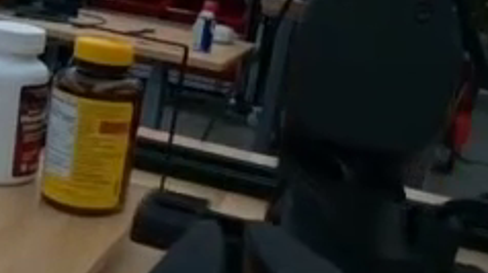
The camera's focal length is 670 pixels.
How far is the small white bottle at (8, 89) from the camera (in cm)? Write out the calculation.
True size ≈ 13.3 cm
Endpoints: (0, 184), (15, 23)
Size in the image = √((15 - 0)² + (184 - 23)²) = 162 px
Distance = focal length × true size / size in the image = 670 × 13.3 / 162 = 55.0 cm
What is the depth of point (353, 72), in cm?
23.3
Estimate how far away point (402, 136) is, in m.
0.231
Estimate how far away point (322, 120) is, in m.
0.236
